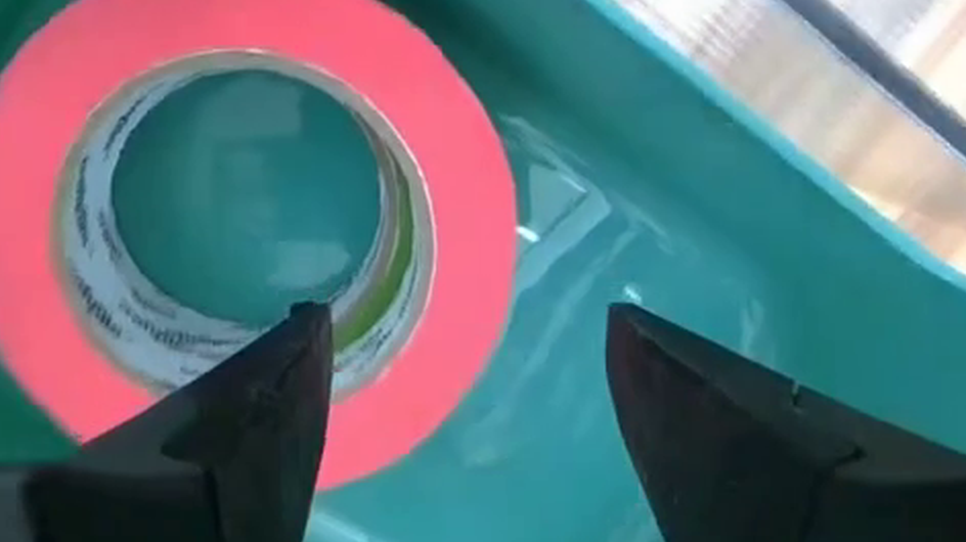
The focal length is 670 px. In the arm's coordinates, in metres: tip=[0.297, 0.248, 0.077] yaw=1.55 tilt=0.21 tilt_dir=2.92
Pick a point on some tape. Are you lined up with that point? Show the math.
Tape: at (103, 342)
Spot straight below the gripper: (461, 303)
Offset right in the image ≈ -0.074 m
Offset up in the image ≈ -0.010 m
Image right, in the arm's axes = (cos(yaw), sin(yaw)) = (cos(1.55), sin(1.55)) = (0.021, 1.000)
Image up, in the arm's axes = (-sin(yaw), cos(yaw)) = (-1.000, 0.021)
Move = offset right * image right + offset up * image up = -0.074 * (0.021, 1.000) + (-0.010) * (-1.000, 0.021) = (0.008, -0.074) m
New position = tip + move = (0.297, 0.248) + (0.008, -0.074) = (0.305, 0.174) m
Distance to move = sqrt(0.008^2 + (-0.074)^2) = 0.074 m
Lined up (within 0.02 m)? 0.074 >= 0.02, so no
